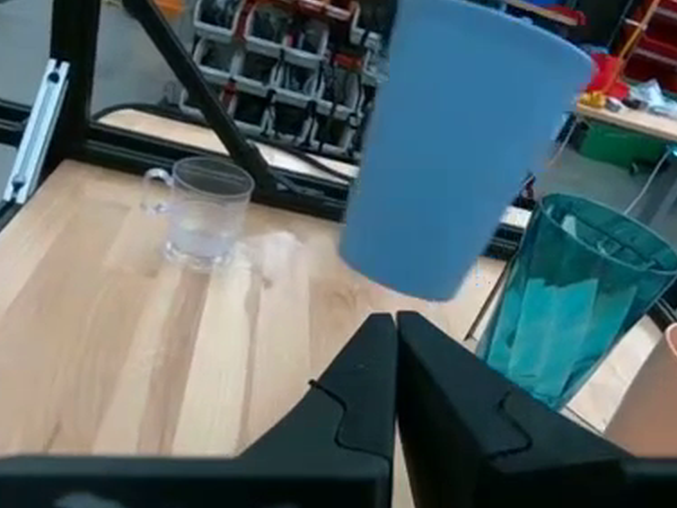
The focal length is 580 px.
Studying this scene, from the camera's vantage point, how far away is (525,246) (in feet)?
1.185

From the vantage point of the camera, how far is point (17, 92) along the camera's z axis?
2.622 metres

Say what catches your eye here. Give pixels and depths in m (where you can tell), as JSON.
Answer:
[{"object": "clear glass", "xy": [203, 207]}, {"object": "blue cup", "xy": [458, 146], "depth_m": 0.210}]

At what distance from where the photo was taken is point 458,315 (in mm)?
600

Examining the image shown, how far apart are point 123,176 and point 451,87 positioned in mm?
512

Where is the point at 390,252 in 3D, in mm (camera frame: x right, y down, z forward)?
(21, -1, 232)

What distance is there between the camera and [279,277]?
56.4 cm

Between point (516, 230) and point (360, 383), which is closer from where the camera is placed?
point (360, 383)

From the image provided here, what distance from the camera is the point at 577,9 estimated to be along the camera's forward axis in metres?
4.323

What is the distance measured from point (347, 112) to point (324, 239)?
1769mm

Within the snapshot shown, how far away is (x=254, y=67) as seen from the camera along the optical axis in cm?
221.7

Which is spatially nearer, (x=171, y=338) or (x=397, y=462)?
(x=397, y=462)

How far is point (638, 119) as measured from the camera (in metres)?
2.414

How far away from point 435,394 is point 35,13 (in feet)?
14.252

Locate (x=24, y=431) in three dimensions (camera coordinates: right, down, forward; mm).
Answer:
(-189, 107, 349)

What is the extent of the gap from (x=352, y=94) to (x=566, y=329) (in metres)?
2.068

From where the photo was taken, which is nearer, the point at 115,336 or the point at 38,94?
the point at 115,336

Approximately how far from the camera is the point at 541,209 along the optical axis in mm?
347
